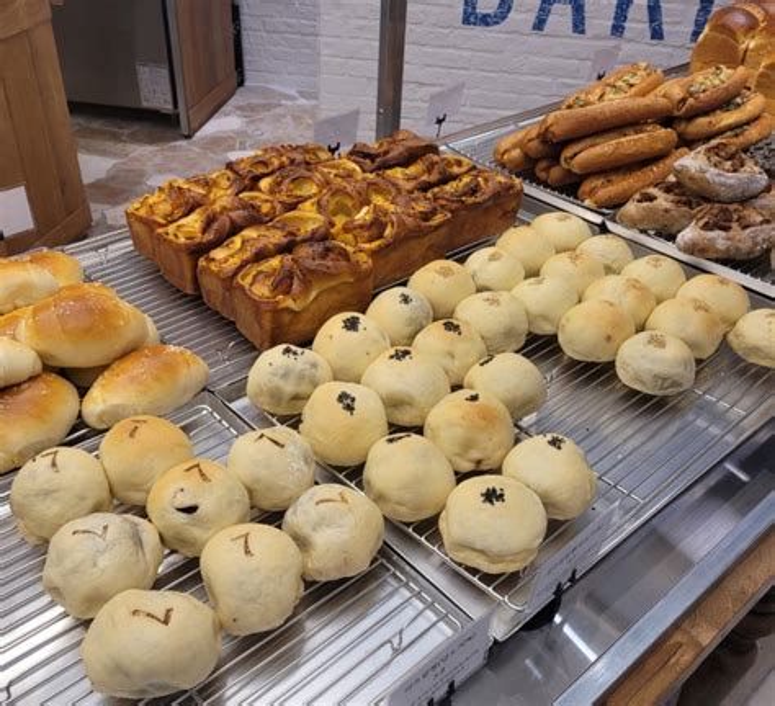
What is the longest measurement of the white paper label located at (571,559)? I need it in centimeters. Round it. -> 9cm
Planning a pinch grasp on the pale dough bun located at (151,644): how wide is it? I need it in centimeters. Round it. -> 8cm
Between the pale dough bun located at (151,644) and the white paper label located at (571,559), how far is it? I need it in centimeters. Round it. -> 28cm
